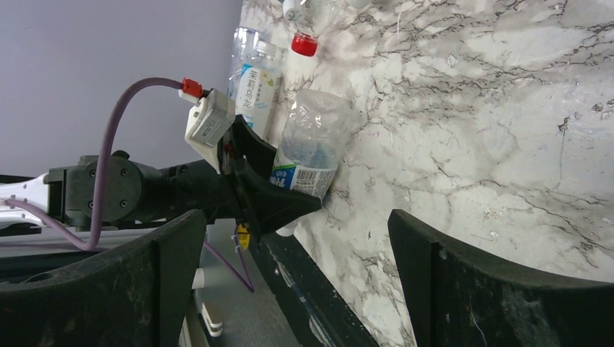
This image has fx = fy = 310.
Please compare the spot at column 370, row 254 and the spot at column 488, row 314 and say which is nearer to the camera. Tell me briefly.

the spot at column 488, row 314

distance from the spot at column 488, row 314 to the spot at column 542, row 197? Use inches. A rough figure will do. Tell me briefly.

About 7 inches.

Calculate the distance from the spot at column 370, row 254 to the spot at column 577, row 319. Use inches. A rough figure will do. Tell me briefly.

My estimate is 11 inches.

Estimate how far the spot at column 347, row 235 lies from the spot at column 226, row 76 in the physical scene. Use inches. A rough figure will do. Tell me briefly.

Close to 24 inches.

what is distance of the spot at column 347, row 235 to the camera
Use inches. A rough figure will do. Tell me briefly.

Roughly 14 inches.

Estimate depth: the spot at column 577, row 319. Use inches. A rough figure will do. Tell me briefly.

The spot at column 577, row 319 sits about 2 inches away.

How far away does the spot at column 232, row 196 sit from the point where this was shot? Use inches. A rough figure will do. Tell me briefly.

Around 13 inches.

